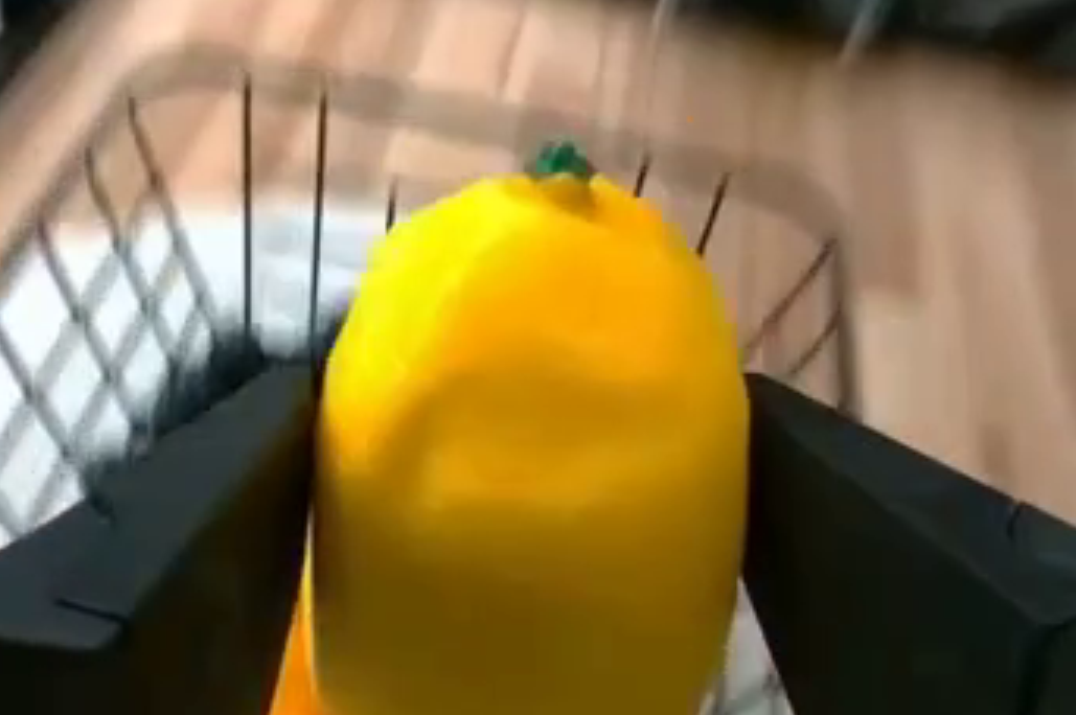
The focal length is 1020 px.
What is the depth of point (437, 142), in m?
0.49
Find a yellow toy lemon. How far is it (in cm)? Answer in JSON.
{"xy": [531, 506], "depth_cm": 8.2}
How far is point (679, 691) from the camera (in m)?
0.09
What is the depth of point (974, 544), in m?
0.07
